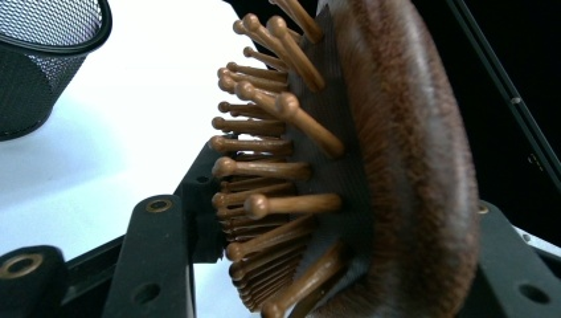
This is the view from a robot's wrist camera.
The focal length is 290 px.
the spot at (5, 232) depth: 0.167m.
closer one (the spot at (537, 129), the spot at (50, 138)): The spot at (50, 138).
the spot at (495, 73) farther than the spot at (134, 251) by: 0.822m.
the spot at (134, 251) / the spot at (29, 221) distance: 0.169m.
range the spot at (495, 73) to the spot at (537, 129): 0.206m.
the spot at (29, 221)-to-spot at (172, 145) depth gap: 0.111m.
the spot at (5, 232) ↔ the spot at (172, 145) distance: 0.144m.
